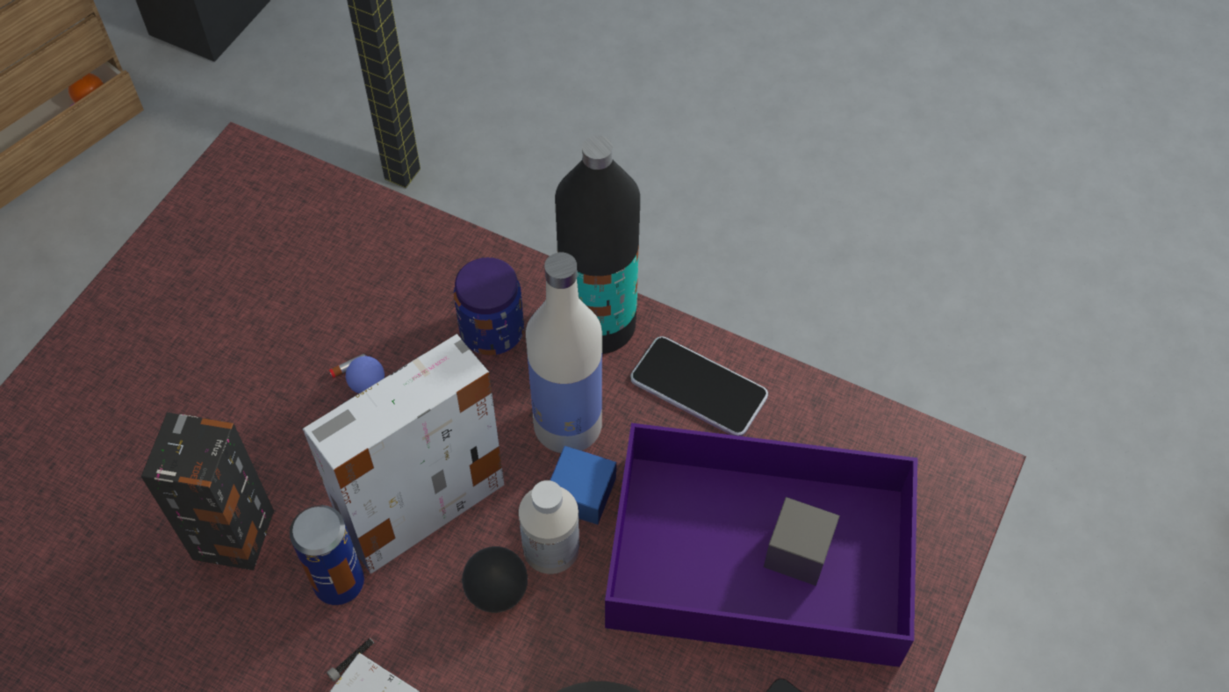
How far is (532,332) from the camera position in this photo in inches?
53.61

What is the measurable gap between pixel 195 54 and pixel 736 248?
51.90 inches

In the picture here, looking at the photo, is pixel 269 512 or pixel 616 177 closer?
pixel 616 177

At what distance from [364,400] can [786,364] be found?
52.5 cm

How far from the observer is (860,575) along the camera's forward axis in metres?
1.44

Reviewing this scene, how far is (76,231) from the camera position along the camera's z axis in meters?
2.85

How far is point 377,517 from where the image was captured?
1.36 meters

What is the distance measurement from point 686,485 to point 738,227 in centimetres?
144.5

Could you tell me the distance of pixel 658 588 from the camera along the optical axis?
1428 millimetres

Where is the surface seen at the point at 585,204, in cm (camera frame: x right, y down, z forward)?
(-2.9, -14.2, 137.6)

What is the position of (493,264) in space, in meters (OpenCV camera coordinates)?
(-0.134, -0.090, 1.531)

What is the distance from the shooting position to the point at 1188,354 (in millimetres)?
2711

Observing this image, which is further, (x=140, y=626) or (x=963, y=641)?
(x=963, y=641)

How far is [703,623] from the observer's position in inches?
53.60

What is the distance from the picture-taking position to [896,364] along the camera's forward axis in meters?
2.69

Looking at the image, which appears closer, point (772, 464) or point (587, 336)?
point (587, 336)

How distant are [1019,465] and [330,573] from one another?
746 millimetres
